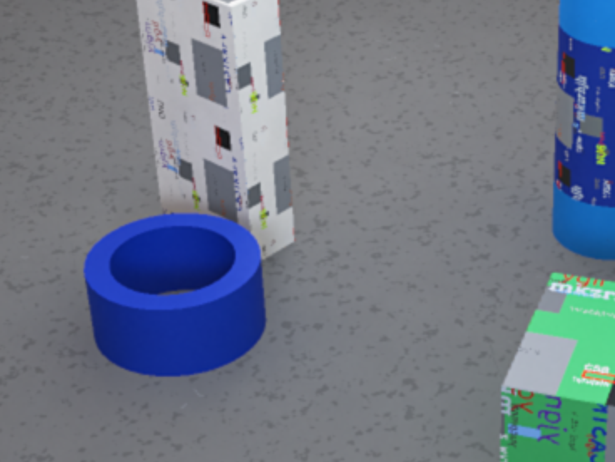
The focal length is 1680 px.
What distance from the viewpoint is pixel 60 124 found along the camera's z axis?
126.6 centimetres

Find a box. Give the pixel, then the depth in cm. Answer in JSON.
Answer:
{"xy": [216, 94], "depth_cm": 103.9}

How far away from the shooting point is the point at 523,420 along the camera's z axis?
0.876 m

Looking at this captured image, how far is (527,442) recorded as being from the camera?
88.3 centimetres

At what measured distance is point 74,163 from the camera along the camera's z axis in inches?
47.86

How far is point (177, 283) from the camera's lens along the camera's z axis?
1.067 m

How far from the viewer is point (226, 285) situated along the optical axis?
985 millimetres
